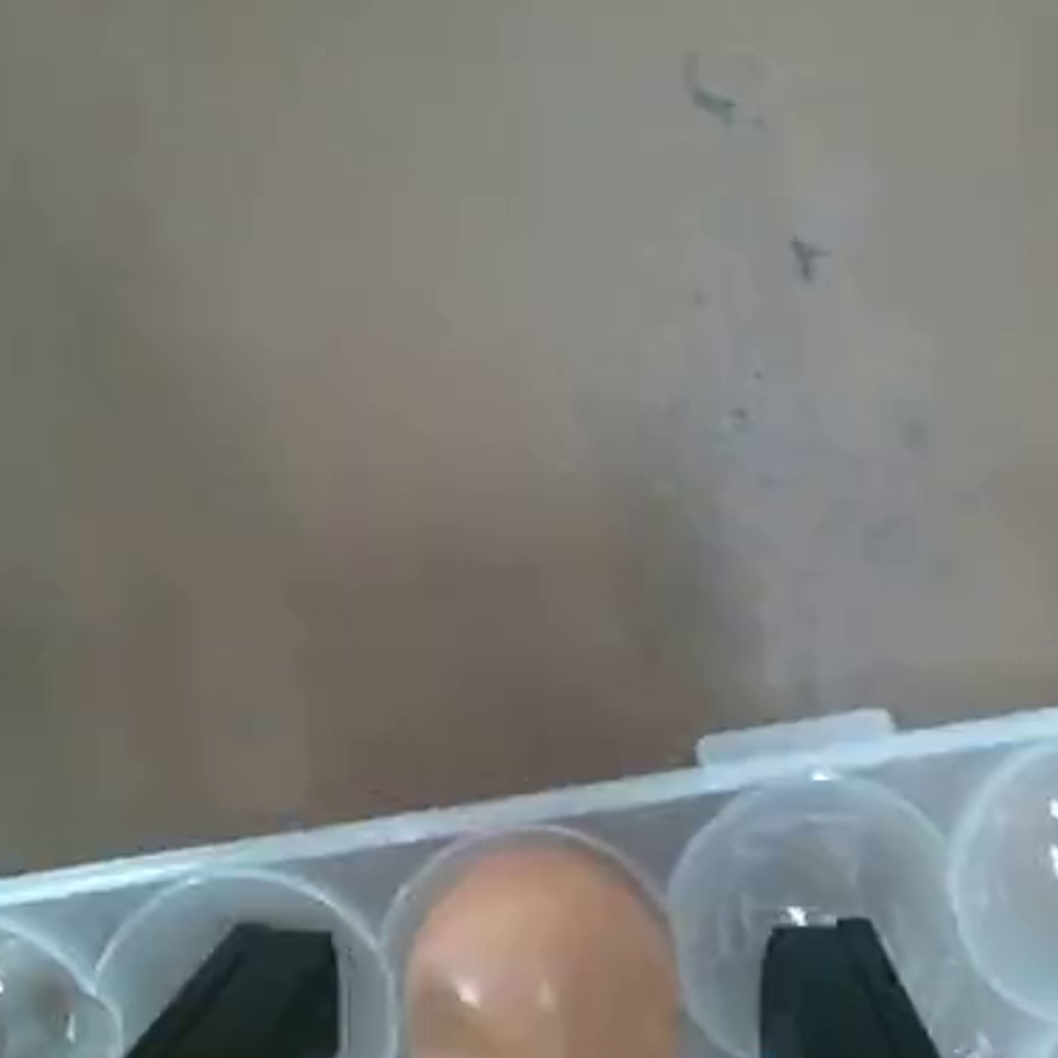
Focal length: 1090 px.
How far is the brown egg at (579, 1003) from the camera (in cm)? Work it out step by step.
True size ≈ 4.2 cm
Endpoints: (405, 1003), (677, 1003)
Size in the image = 677 - 405 = 272 px
Depth = focal length × true size / size in the image = 1090 × 4.2 / 272 = 16.8 cm
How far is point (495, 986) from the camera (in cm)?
16.0
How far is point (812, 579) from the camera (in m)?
0.20
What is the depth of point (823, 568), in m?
0.20
